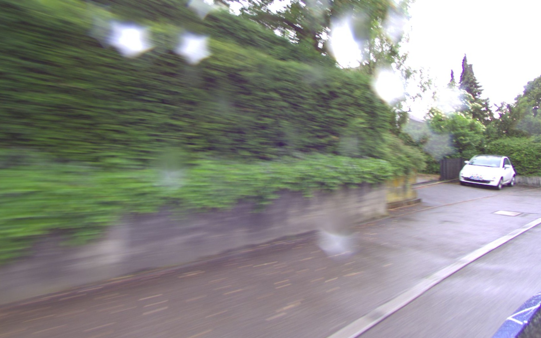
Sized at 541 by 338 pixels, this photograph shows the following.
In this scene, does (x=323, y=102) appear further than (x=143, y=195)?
Yes

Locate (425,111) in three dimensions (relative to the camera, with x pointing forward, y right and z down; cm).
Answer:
(2095, 986, -353)

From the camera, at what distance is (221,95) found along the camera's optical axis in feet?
17.0

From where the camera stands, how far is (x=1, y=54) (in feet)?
10.5

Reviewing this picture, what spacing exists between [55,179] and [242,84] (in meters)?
3.18

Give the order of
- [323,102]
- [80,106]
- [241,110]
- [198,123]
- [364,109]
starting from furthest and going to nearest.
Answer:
1. [364,109]
2. [323,102]
3. [241,110]
4. [198,123]
5. [80,106]

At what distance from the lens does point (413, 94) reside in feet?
73.1

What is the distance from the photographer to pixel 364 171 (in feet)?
23.7

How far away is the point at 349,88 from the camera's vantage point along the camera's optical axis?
25.5ft

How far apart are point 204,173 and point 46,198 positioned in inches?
76.2

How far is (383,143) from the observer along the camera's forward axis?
8.53 metres

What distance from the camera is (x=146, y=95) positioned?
4.38 metres

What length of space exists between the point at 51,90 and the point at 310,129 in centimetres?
505

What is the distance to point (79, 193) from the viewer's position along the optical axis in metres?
3.49

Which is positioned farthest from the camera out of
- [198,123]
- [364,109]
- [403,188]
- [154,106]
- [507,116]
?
[507,116]

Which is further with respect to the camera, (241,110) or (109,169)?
(241,110)

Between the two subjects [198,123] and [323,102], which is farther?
[323,102]

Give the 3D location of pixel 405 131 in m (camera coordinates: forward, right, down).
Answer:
(19.88, 8.18, -2.20)

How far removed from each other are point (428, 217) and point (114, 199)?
23.8ft

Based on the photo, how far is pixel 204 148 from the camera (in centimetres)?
551

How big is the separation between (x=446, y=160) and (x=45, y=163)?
16.6 m

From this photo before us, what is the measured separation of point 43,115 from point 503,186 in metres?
17.4

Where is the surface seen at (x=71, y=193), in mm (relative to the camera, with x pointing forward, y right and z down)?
(3455, -2172, 255)
